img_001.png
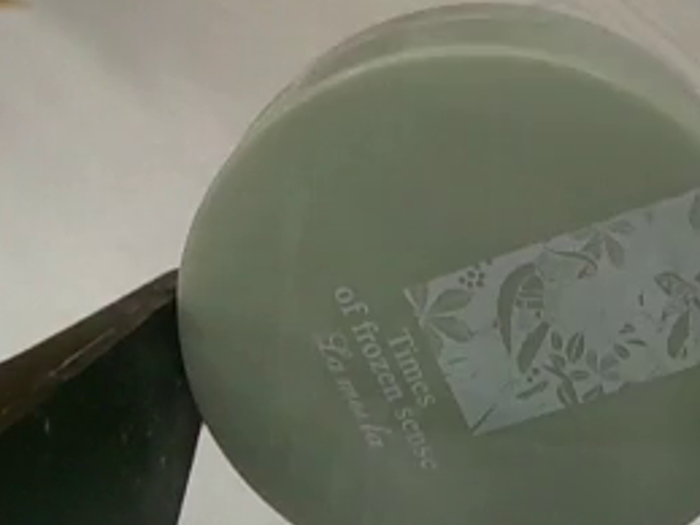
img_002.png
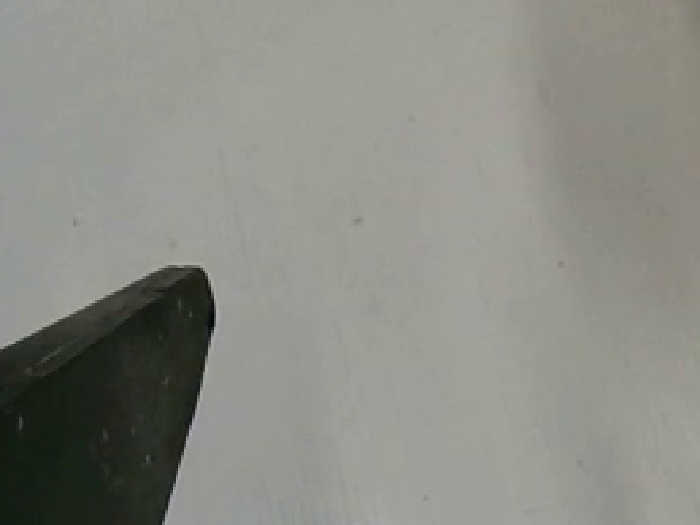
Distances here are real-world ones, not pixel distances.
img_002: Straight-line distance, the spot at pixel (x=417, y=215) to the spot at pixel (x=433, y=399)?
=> They're about 63 mm apart.
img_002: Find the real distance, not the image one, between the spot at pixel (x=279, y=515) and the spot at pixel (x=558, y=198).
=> That's roughly 137 mm.
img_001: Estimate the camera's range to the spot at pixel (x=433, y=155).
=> Its depth is about 119 mm.
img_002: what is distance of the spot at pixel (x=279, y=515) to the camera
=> 353 mm from the camera.
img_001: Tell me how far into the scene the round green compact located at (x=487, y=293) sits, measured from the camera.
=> 125 mm.
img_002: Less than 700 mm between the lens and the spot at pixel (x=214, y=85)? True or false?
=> True.
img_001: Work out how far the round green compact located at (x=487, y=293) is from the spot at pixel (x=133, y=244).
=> I get 260 mm.
